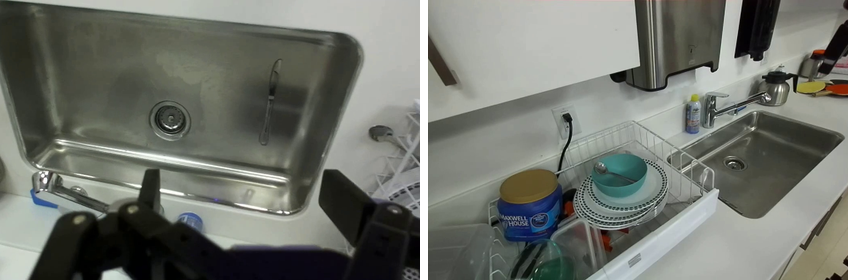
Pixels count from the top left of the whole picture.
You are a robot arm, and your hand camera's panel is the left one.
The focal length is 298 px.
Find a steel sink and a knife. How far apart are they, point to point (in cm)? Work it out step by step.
Steel sink: pixel (115, 76), depth ~ 75.2 cm
Knife: pixel (270, 101), depth ~ 69.9 cm
Offset in the image plane ~ 38.1 cm
Depth offset = 75.2 - 69.9 = 5.3 cm
Distance = sqrt(offset in the image plane**2 + depth offset**2) = sqrt(38.1**2 + 5.3**2) = 38.5 cm
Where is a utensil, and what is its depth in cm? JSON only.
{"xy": [381, 133], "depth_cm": 54.5}
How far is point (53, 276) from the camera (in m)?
0.08
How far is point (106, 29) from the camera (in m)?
0.69
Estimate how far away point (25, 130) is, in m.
0.77
